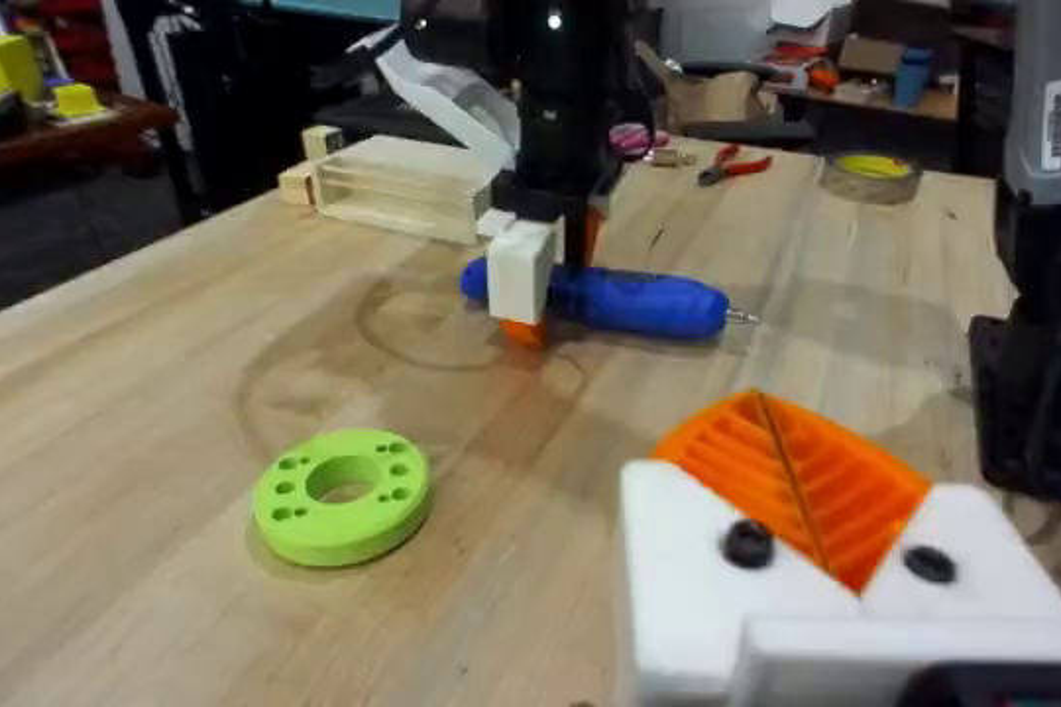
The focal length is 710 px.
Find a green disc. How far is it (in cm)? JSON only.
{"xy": [342, 499], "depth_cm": 38.4}
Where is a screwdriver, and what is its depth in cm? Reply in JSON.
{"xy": [639, 303], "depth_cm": 51.6}
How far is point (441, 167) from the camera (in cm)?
69.6
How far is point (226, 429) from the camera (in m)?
0.44
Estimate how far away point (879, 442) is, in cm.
43.9
